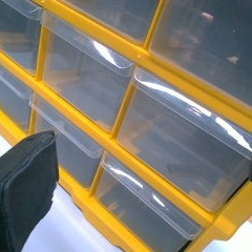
The object referred to as the closed drawers at [175, 142] is roughly 0.110 m long.
The depth at the closed drawers at [175, 142] is 0.192 m.
